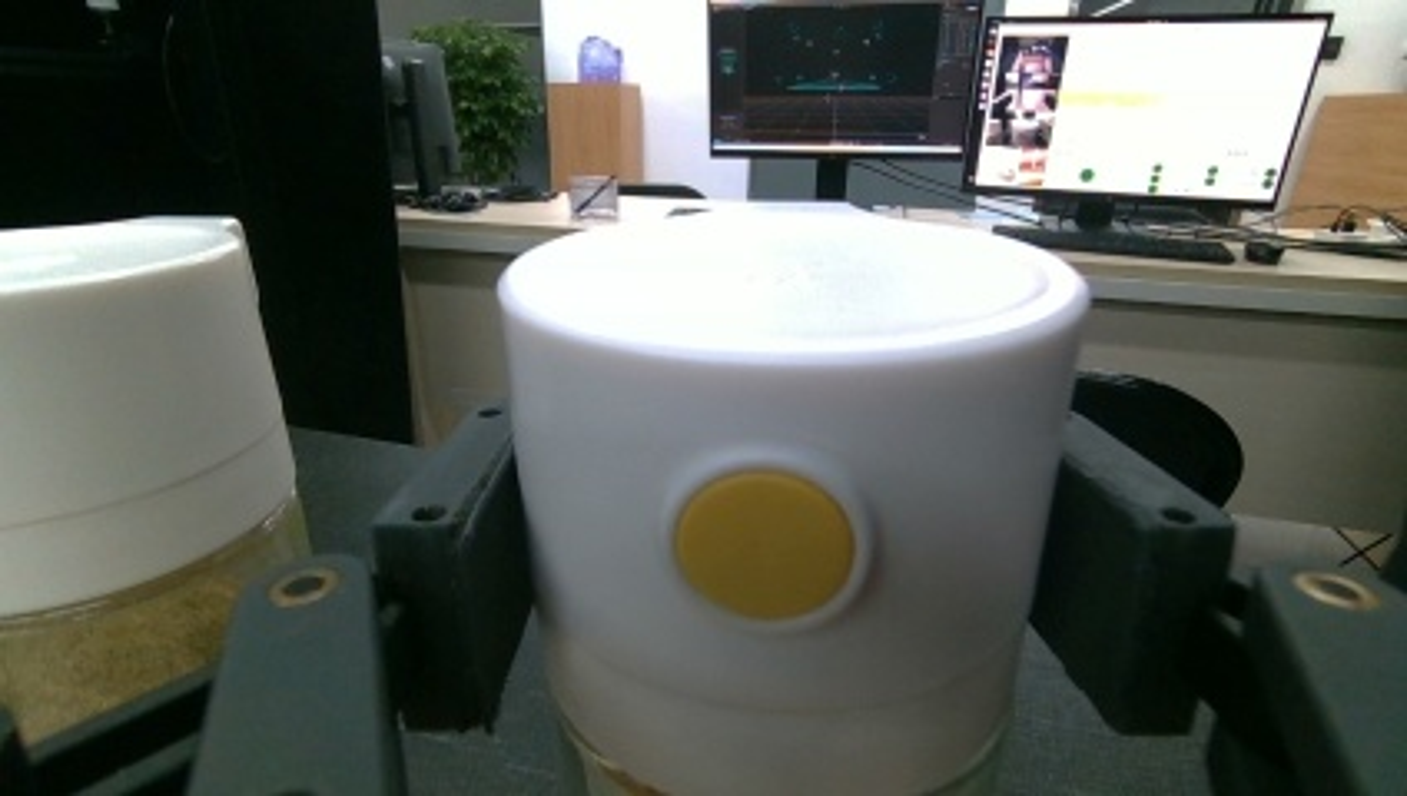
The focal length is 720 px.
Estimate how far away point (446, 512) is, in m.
0.072
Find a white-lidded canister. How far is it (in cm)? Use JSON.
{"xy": [794, 373], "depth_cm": 5.5}
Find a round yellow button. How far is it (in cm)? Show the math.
Location: (764, 538)
Endpoints: (675, 545), (854, 545)
Size in pixels = 854 - 675 = 179 px
True size ~ 1.5 cm
Distance = focal length * true size / size in pixels = 720 * 1.5 / 179 = 6.0 cm
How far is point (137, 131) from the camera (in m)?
1.267
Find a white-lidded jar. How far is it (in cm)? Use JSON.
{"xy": [147, 495], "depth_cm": 10.9}
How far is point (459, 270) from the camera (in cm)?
166.6
